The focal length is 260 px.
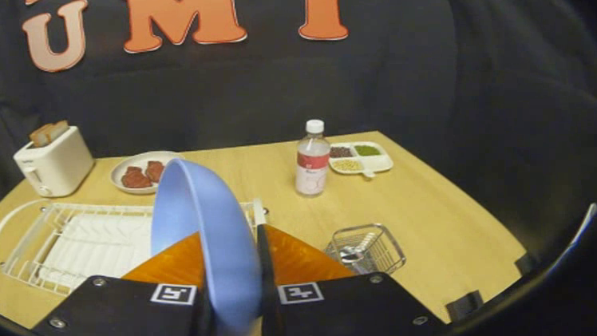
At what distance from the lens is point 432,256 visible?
0.366 metres

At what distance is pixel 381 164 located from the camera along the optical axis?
0.597m

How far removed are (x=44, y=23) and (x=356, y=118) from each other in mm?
1045

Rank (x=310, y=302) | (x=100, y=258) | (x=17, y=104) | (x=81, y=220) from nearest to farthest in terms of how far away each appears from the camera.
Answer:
(x=310, y=302), (x=100, y=258), (x=81, y=220), (x=17, y=104)

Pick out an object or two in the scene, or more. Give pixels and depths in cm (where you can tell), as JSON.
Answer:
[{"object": "small wire basket", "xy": [368, 247]}, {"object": "white toaster", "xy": [54, 161], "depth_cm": 39.4}, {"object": "clear bottle", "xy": [312, 159]}, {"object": "white wire dish rack", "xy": [72, 239]}, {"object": "light blue plate", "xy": [199, 223]}, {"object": "white divided snack tray", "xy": [360, 157], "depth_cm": 62.6}]

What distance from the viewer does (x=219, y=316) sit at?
0.082m

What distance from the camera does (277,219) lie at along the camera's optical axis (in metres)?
0.459

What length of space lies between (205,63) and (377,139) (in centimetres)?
54.9

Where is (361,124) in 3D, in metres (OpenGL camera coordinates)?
(0.205, 0.151, -0.803)

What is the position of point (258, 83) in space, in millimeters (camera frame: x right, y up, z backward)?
(-99, 259, -659)

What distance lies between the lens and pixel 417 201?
49.7 cm

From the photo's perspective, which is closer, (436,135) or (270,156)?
(270,156)

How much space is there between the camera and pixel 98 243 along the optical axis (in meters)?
0.347

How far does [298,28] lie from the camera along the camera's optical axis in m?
0.595

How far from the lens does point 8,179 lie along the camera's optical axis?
53.9cm

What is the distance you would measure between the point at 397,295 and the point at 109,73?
0.794 meters

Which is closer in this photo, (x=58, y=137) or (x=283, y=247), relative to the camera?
(x=283, y=247)

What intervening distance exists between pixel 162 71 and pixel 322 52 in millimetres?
441
